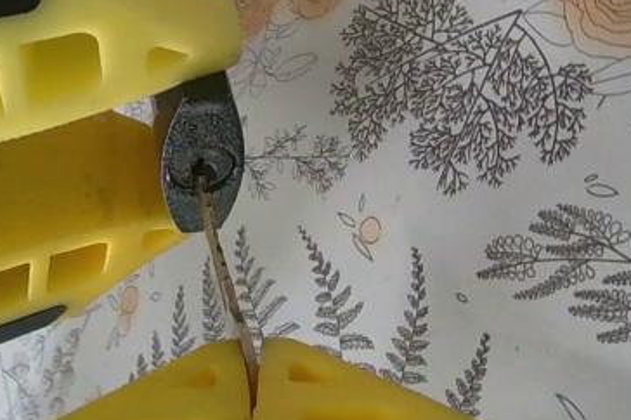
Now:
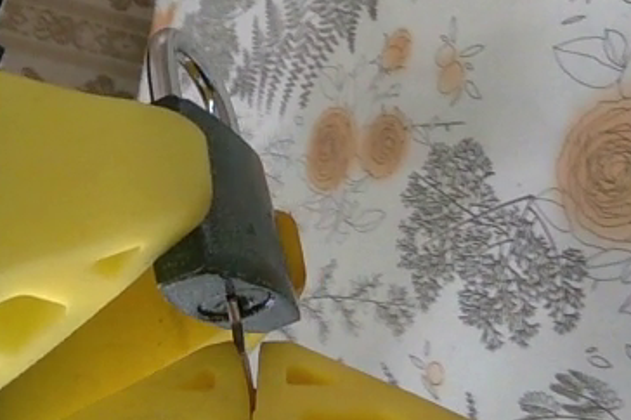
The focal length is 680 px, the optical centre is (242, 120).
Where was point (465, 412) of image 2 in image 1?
[409, 273]
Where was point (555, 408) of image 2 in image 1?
[535, 252]
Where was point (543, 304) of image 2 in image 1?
[528, 133]
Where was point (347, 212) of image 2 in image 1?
[267, 62]
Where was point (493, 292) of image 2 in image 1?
[458, 127]
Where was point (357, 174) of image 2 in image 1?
[285, 18]
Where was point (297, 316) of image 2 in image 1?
moved
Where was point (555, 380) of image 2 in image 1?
[537, 219]
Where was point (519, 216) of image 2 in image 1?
[501, 35]
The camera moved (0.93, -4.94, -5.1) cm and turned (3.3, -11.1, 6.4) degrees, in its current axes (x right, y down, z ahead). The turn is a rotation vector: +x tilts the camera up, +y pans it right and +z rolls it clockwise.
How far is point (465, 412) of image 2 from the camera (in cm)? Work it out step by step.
In image 1: (409, 273)
Lens distortion: small
Corrected for the turn = (409, 273) rotated by (-3.3, 11.1, -6.4) degrees = (582, 299)
Parallax in x = 582 - 465 = 117 px
Pixels from centre = 582 - 242 = 340 px
Depth = (focal length × move right - pixels from centre × move ahead) / parallax = (680 × 0.93 - 340 × (-5.1)) / 117 = (632.4 - (-1734)) / 117 = 2366.4 / 117 = 20.2 cm
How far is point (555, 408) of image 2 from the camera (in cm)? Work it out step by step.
In image 1: (535, 252)
Lens distortion: small
Corrected for the turn = (535, 252) rotated by (-3.3, 11.1, -6.4) degrees = (730, 265)
Parallax in x = 730 - 555 = 175 px
Pixels from centre = 730 - 242 = 488 px
Depth = (focal length × move right - pixels from centre × move ahead) / parallax = (680 × 0.93 - 488 × (-5.1)) / 175 = (632.4 - (-2488.8)) / 175 = 3121.2 / 175 = 17.8 cm
